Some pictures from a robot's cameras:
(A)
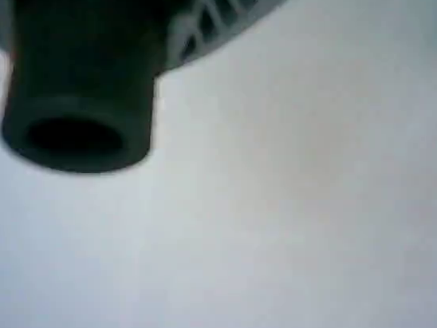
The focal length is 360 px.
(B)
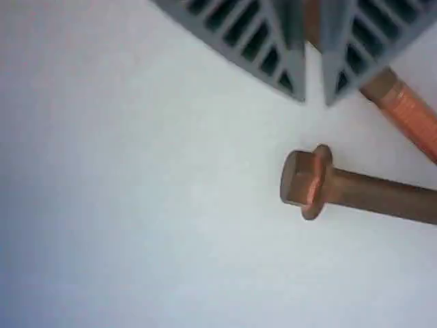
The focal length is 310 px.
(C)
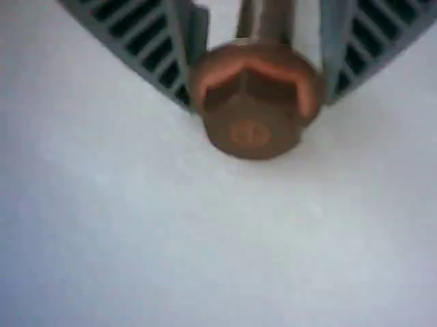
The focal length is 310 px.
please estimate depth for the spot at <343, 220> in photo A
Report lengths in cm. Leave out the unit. 27.0
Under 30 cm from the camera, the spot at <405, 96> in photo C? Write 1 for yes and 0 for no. 1
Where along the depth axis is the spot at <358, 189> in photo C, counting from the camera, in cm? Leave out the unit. 12.7
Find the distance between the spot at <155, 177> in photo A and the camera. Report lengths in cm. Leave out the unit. 28.9
